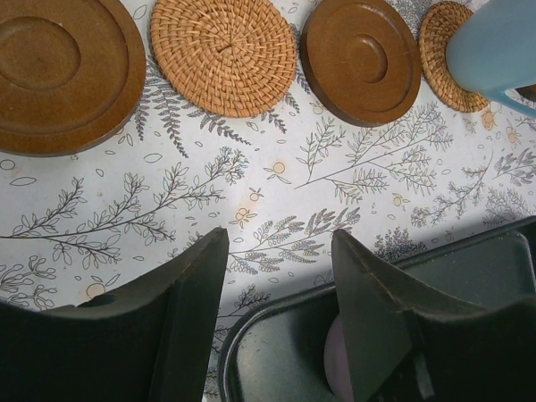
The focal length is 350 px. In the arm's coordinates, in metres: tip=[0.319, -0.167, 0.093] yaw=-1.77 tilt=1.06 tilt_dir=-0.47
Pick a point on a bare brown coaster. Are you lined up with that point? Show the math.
Bare brown coaster: pixel (224, 46)
Going straight down, the gripper lands at: (226, 236)
Gap right in the image ≈ -0.006 m
Gap up in the image ≈ 0.123 m
Image right, in the arm's axes = (cos(yaw), sin(yaw)) = (cos(-1.77), sin(-1.77)) = (-0.198, -0.980)
Image up, in the arm's axes = (-sin(yaw), cos(yaw)) = (0.980, -0.198)
Move = gap right * image right + gap up * image up = -0.006 * (-0.198, -0.980) + 0.123 * (0.980, -0.198) = (0.122, -0.018) m
New position = tip + move = (0.319, -0.167) + (0.122, -0.018) = (0.441, -0.185) m
Length of the move = sqrt(0.122^2 + (-0.018)^2) = 0.123 m
Lined up (within 0.02 m)? 0.123 >= 0.02, so no
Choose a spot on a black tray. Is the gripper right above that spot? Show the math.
Black tray: pixel (272, 352)
Going straight down, the gripper lands at: (226, 236)
Gap right in the image ≈ 0.032 m
Gap up in the image ≈ -0.076 m
Image right, in the arm's axes = (cos(yaw), sin(yaw)) = (cos(-1.77), sin(-1.77)) = (-0.198, -0.980)
Image up, in the arm's axes = (-sin(yaw), cos(yaw)) = (0.980, -0.198)
Move = gap right * image right + gap up * image up = 0.032 * (-0.198, -0.980) + (-0.076) * (0.980, -0.198) = (-0.081, -0.016) m
New position = tip + move = (0.319, -0.167) + (-0.081, -0.016) = (0.238, -0.183) m
Length of the move = sqrt((-0.081)^2 + (-0.016)^2) = 0.083 m
Lined up (within 0.02 m)? 0.083 >= 0.02, so no
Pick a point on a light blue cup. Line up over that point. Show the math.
Light blue cup: pixel (514, 44)
Going straight down, the gripper lands at: (226, 236)
Gap right in the image ≈ 0.191 m
Gap up in the image ≈ 0.139 m
Image right, in the arm's axes = (cos(yaw), sin(yaw)) = (cos(-1.77), sin(-1.77)) = (-0.198, -0.980)
Image up, in the arm's axes = (-sin(yaw), cos(yaw)) = (0.980, -0.198)
Move = gap right * image right + gap up * image up = 0.191 * (-0.198, -0.980) + 0.139 * (0.980, -0.198) = (0.098, -0.215) m
New position = tip + move = (0.319, -0.167) + (0.098, -0.215) = (0.417, -0.382) m
Length of the move = sqrt(0.098^2 + (-0.215)^2) = 0.236 m
Already lined up (within 0.02 m)? 0.236 >= 0.02, so no
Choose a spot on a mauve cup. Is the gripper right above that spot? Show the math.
Mauve cup: pixel (337, 372)
Going straight down, the gripper lands at: (226, 236)
Gap right in the image ≈ 0.065 m
Gap up in the image ≈ -0.086 m
Image right, in the arm's axes = (cos(yaw), sin(yaw)) = (cos(-1.77), sin(-1.77)) = (-0.198, -0.980)
Image up, in the arm's axes = (-sin(yaw), cos(yaw)) = (0.980, -0.198)
Move = gap right * image right + gap up * image up = 0.065 * (-0.198, -0.980) + (-0.086) * (0.980, -0.198) = (-0.097, -0.047) m
New position = tip + move = (0.319, -0.167) + (-0.097, -0.047) = (0.222, -0.214) m
Length of the move = sqrt((-0.097)^2 + (-0.047)^2) = 0.108 m
Lined up (within 0.02 m)? 0.108 >= 0.02, so no
